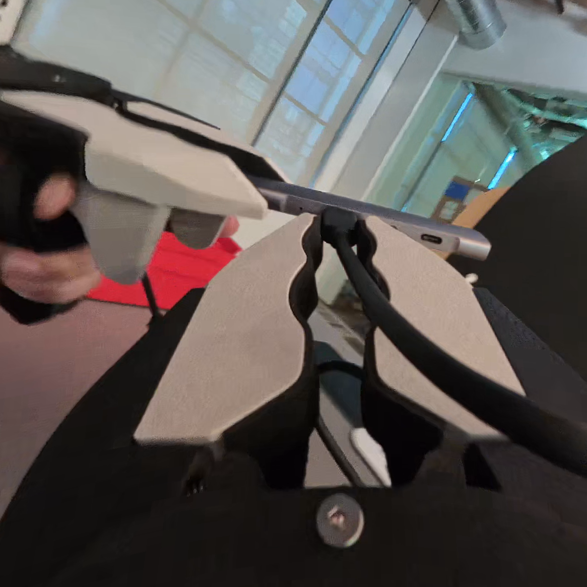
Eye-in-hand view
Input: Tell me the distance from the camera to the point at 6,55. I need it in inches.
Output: The camera is separated from the point at 6,55 by 6.9 inches.
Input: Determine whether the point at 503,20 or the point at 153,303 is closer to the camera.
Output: Looking at the point at 503,20 and the point at 153,303, the camera sits closer to the point at 153,303.
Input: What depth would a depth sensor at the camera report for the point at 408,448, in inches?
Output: The point at 408,448 lies at roughly 2.9 inches from the camera.
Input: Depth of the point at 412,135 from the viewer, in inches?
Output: The distance from the camera to the point at 412,135 is 139.0 inches.
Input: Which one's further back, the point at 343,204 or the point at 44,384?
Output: For the point at 343,204 versus the point at 44,384, the deeper object is the point at 44,384.
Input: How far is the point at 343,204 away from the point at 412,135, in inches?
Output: The distance separating the point at 343,204 and the point at 412,135 is roughly 152.3 inches.
